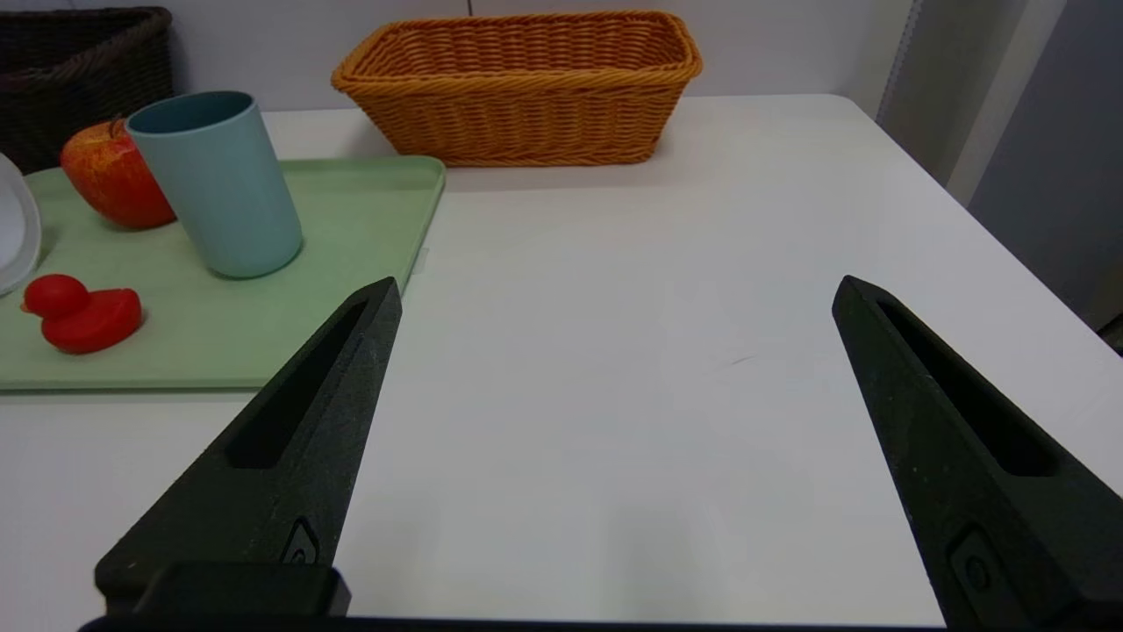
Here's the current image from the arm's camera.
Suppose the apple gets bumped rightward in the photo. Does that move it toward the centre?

yes

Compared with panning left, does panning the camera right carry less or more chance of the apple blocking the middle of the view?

less

